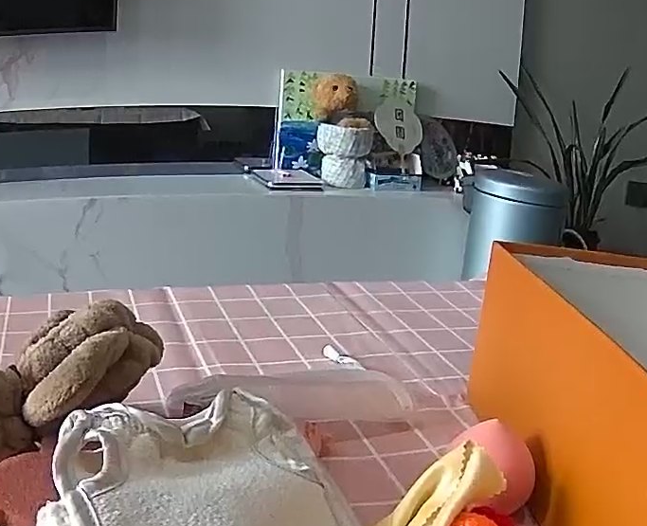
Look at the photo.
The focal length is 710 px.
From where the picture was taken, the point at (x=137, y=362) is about thirty-eight centimetres away.
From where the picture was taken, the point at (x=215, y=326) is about fifty-nine centimetres away.
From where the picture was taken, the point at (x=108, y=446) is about twenty-nine centimetres away.
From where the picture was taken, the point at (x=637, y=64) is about two hundred twenty-one centimetres away.
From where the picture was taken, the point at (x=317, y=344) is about fifty-eight centimetres away.
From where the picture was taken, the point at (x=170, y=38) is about one hundred seventy-seven centimetres away.
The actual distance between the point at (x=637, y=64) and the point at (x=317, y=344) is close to two hundred eleven centimetres.
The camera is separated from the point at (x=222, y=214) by one hundred sixty-eight centimetres.
